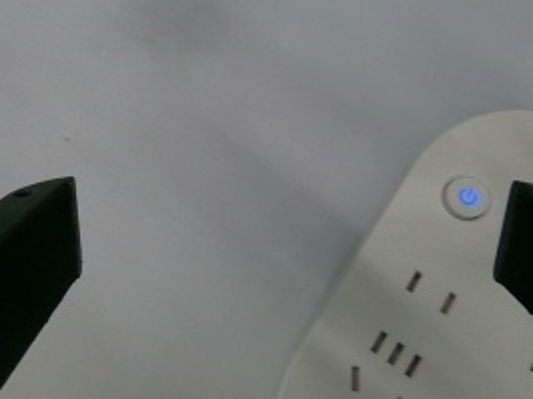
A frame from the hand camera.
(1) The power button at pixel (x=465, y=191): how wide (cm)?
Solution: I'd estimate 1.6 centimeters.
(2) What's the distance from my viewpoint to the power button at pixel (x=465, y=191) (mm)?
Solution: Roughly 159 millimeters from the viewpoint.
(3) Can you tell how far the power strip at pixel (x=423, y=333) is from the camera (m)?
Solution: 0.145 meters from the camera.
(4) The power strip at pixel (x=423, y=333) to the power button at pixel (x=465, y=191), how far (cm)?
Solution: That's roughly 5.3 centimeters.
